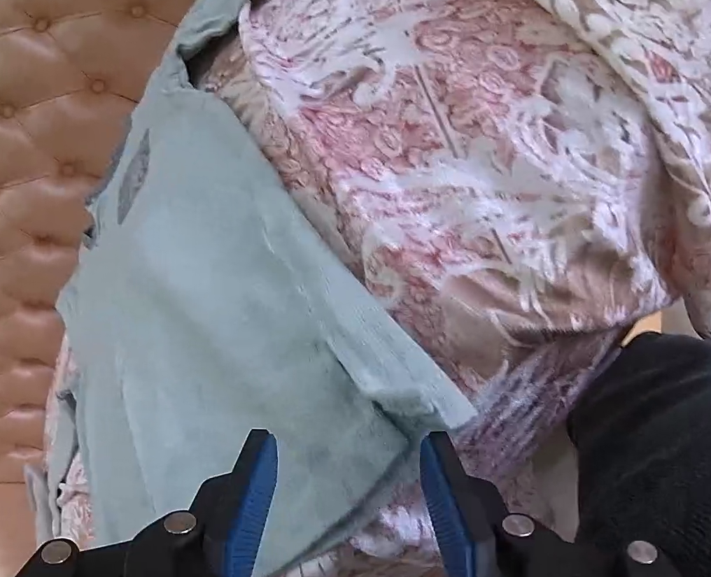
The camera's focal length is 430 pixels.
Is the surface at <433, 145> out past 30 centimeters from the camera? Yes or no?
no

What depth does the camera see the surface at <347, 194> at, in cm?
Close to 15.0 centimeters.

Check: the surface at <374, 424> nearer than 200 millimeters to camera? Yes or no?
yes

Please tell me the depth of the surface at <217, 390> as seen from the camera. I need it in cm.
It's 17.9 centimeters away.

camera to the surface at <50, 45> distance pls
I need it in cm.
The depth is 44.4 centimeters.

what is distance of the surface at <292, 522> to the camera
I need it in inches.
It's roughly 5.9 inches from the lens.

